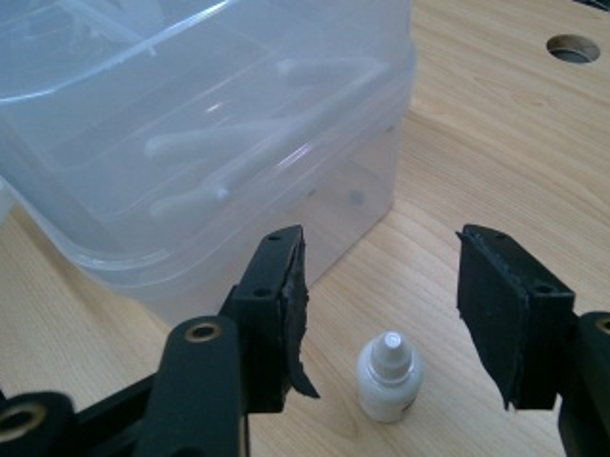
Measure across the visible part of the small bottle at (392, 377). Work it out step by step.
True span: about 2.7 cm
Opposite edges: (359, 377), (422, 377)
Apparent span = 422 - 359 = 63 px
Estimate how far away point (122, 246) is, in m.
0.145
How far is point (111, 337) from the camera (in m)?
0.250
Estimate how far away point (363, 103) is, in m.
0.195
